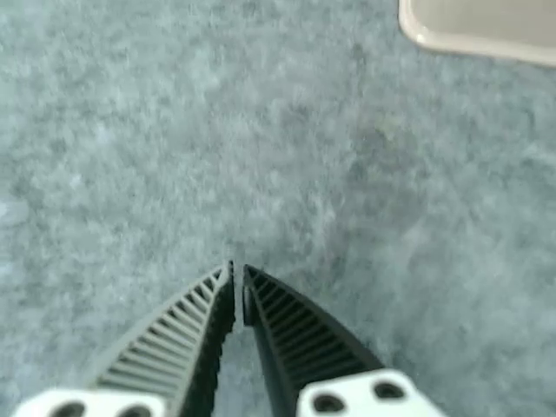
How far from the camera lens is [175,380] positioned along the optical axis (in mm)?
79

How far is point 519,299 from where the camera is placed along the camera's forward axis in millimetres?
164

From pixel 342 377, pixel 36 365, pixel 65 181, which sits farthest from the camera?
pixel 65 181

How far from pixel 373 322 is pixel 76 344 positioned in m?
0.114

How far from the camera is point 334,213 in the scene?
17.0 cm

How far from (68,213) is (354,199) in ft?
0.397

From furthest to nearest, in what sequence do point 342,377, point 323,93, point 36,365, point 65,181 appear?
point 323,93 → point 65,181 → point 36,365 → point 342,377

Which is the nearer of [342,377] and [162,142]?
[342,377]

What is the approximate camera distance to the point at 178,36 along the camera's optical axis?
193 mm

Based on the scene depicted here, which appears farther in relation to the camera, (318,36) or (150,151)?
(318,36)

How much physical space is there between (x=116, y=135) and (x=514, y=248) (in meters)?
0.180

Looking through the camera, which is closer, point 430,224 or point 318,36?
point 430,224

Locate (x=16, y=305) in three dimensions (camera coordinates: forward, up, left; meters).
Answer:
(0.150, -0.037, 0.100)

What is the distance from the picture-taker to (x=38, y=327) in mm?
149

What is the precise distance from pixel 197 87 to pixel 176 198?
2.19 inches

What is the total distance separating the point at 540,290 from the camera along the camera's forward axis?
6.49 inches

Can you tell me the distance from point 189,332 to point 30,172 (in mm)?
120

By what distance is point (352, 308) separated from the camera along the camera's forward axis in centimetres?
15.8

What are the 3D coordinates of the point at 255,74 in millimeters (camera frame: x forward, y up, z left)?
(189, 65, 11)

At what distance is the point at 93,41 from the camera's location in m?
0.189

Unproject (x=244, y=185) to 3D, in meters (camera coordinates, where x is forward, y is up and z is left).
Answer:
(0.171, 0.010, 0.015)

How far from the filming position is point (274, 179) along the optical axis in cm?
17.3

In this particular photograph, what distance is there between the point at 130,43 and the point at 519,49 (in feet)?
0.611
